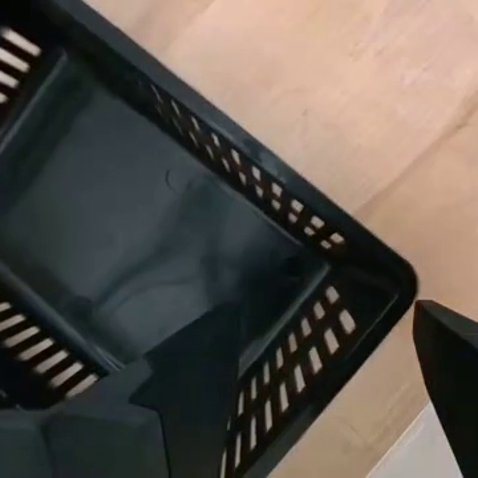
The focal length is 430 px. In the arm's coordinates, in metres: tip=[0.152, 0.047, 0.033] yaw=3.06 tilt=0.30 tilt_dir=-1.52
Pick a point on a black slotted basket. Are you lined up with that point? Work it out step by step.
Black slotted basket: at (60, 213)
Going straight down, the gripper lands at: (323, 289)
Offset right in the picture ≈ -0.101 m
Offset up in the picture ≈ 0.029 m
Picture right, in the arm's axes = (cos(yaw), sin(yaw)) = (cos(3.06), sin(3.06)) = (-0.997, 0.082)
Picture up, in the arm's axes = (-sin(yaw), cos(yaw)) = (-0.082, -0.997)
Move = offset right * picture right + offset up * picture up = -0.101 * (-0.997, 0.082) + 0.029 * (-0.082, -0.997) = (0.098, -0.037) m
Target = tip + move = (0.152, 0.047) + (0.098, -0.037) = (0.250, 0.010) m
Length of the move = sqrt(0.098^2 + (-0.037)^2) = 0.105 m
Lined up (within 0.02 m)? 0.105 >= 0.02, so no
